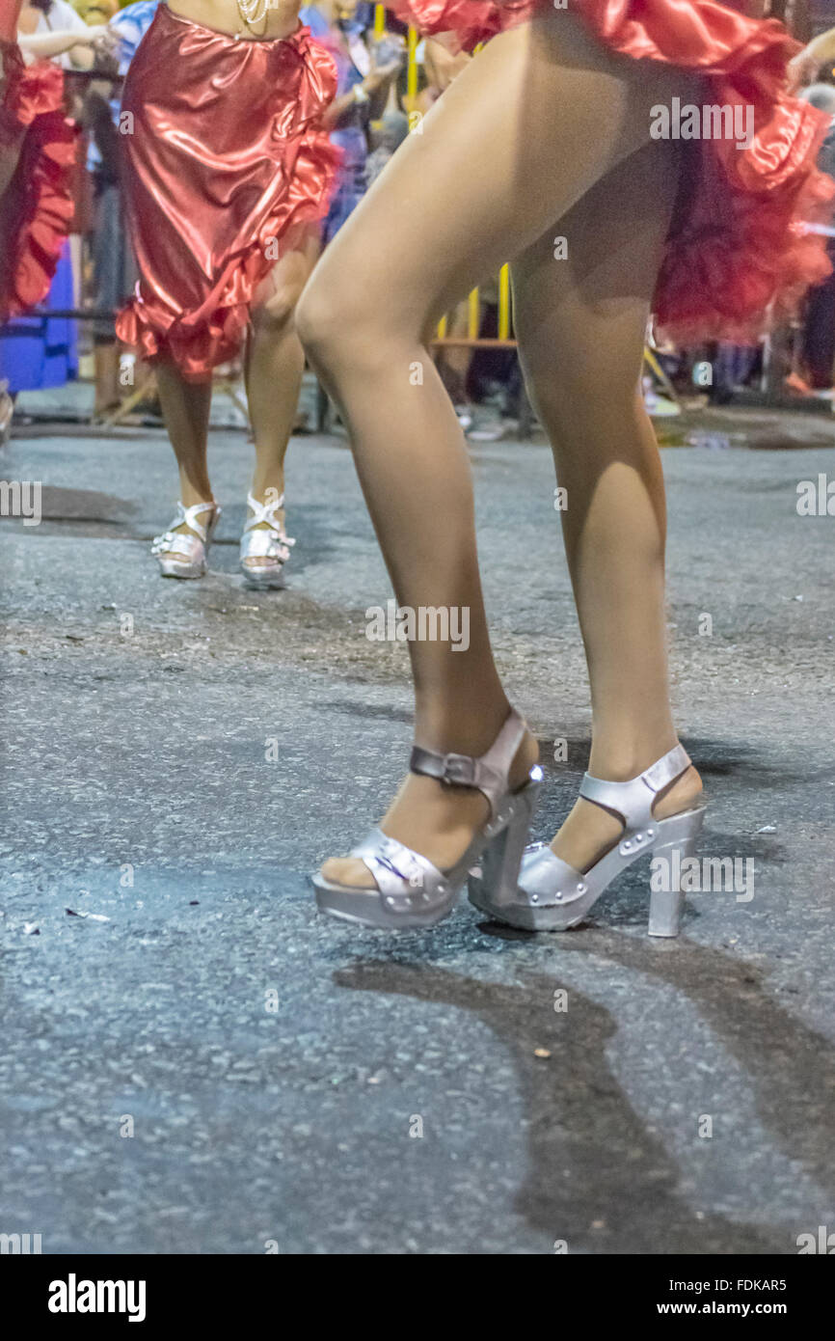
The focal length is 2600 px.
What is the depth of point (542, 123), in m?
2.128
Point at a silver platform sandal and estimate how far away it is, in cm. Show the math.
Position in the image: (581, 890)
Edge pixels: (494, 917), (703, 807)
Size in pixels = sqrt((703 - 494)**2 + (917 - 807)**2) = 236 px
True size ~ 21.5 cm
Depth = focal length * true size / size in pixels = 2600 * 21.5 / 236 = 236.9 cm
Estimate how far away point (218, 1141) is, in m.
1.934
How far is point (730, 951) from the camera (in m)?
2.338
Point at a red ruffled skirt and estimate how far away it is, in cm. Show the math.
Position in the image: (216, 179)
Edge pixels: (184, 375), (243, 41)
Size in pixels = sqrt((243 - 184)**2 + (375 - 41)**2) = 339 px
True size ~ 57.1 cm
Depth = focal length * true size / size in pixels = 2600 * 57.1 / 339 = 437.9 cm
